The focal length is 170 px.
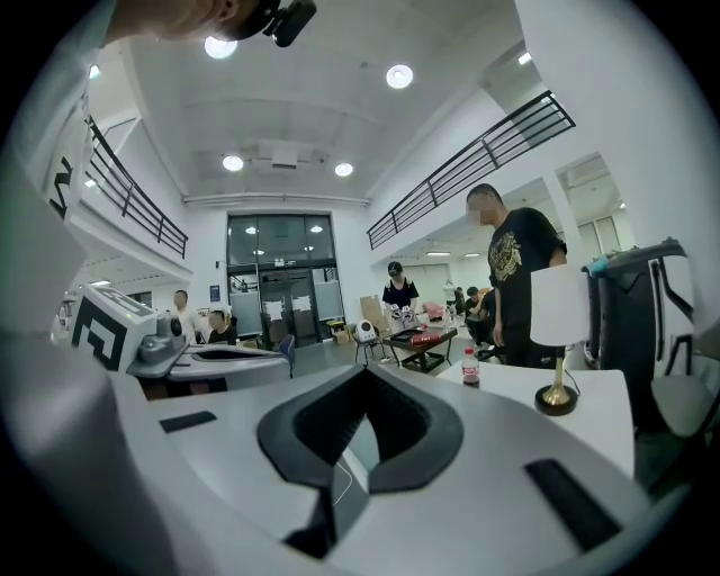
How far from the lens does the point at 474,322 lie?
188.2 centimetres

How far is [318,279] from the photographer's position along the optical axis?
5.497m

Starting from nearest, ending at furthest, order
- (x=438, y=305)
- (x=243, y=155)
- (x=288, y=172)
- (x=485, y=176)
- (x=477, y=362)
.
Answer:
(x=477, y=362) < (x=485, y=176) < (x=243, y=155) < (x=288, y=172) < (x=438, y=305)

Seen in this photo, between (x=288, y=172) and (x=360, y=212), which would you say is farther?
(x=360, y=212)

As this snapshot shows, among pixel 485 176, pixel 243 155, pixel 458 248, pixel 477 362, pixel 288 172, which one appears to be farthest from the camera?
pixel 458 248

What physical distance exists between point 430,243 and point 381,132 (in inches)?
135.50

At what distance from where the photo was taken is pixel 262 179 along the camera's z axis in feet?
14.172

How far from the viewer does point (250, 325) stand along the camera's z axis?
4.412m

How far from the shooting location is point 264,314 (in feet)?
15.159

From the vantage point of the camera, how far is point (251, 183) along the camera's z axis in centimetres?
431.0

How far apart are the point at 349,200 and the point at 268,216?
2.882 metres

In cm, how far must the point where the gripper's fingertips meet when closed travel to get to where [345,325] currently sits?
547.1

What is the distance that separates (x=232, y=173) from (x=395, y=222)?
16.761 feet

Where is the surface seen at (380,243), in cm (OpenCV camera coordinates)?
(54.9, -134.3, 551.4)

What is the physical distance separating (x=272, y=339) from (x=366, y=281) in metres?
3.577

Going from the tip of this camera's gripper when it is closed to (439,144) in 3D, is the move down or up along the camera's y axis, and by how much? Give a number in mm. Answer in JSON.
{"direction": "up", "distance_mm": 3273}

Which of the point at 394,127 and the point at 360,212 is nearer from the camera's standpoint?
the point at 394,127

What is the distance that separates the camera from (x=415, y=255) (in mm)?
5944

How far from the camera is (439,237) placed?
4163 mm

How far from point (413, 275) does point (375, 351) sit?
4377 millimetres

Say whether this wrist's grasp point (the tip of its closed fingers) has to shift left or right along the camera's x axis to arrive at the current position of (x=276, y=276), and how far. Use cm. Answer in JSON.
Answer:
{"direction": "left", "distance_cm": 270.5}

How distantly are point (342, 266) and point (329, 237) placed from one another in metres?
1.173

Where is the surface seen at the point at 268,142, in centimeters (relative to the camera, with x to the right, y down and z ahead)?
(-236.9, -350.9, 314.2)

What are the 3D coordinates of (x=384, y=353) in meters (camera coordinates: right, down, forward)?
(0.375, 1.309, 3.048)

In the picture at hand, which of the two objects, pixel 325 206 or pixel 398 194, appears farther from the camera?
pixel 325 206

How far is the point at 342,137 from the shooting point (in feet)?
12.478

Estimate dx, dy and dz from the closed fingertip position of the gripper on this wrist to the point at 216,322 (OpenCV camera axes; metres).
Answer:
(-1.998, 0.466, 1.750)
